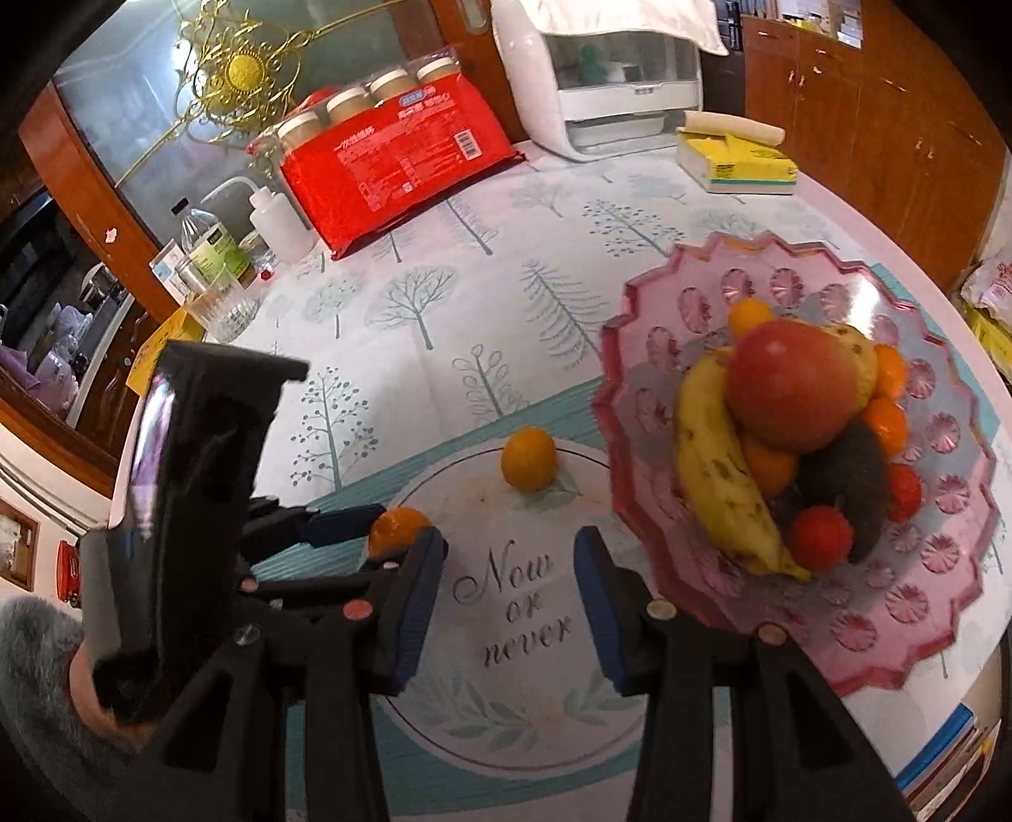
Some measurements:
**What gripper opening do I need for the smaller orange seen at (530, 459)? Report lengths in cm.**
3.2 centimetres

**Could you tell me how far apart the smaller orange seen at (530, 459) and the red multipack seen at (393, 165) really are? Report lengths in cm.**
40.2 centimetres

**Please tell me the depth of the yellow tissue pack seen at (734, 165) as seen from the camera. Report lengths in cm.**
29.9 centimetres

